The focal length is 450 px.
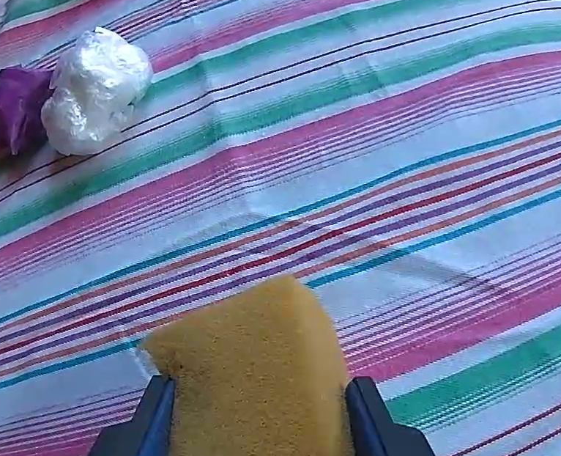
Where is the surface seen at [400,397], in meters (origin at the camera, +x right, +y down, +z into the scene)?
(0.039, 0.053, 0.133)

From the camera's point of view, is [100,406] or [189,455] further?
[100,406]

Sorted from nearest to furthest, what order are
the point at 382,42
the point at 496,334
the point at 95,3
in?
the point at 496,334 → the point at 382,42 → the point at 95,3

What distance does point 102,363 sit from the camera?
15.7cm

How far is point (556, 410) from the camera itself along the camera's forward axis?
118mm

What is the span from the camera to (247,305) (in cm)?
11.4

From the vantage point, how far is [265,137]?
0.190 m

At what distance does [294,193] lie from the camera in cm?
17.4

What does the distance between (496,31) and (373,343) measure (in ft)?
0.548

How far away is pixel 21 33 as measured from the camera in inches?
10.21

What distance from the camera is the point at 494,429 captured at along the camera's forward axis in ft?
0.396

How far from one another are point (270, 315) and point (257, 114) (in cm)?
11.3

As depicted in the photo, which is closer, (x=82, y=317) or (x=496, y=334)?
(x=496, y=334)

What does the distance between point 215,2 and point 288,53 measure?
0.071 metres

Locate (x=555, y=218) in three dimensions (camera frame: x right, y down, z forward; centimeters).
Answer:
(10.5, -0.5, 14.9)

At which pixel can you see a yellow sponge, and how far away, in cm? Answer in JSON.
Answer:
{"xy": [264, 429], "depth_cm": 9.7}

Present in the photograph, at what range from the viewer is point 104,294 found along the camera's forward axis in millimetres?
170
